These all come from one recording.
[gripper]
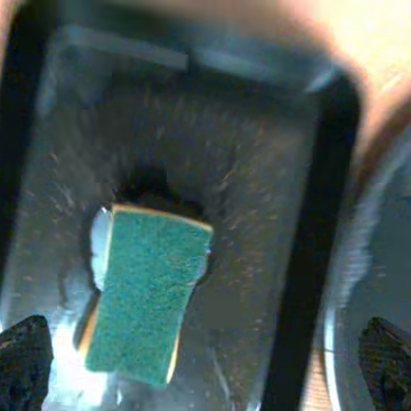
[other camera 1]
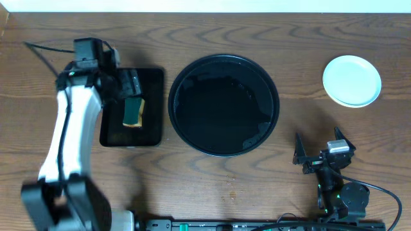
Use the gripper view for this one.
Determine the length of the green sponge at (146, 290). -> 9.1cm
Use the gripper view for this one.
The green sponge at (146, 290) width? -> 4.6cm
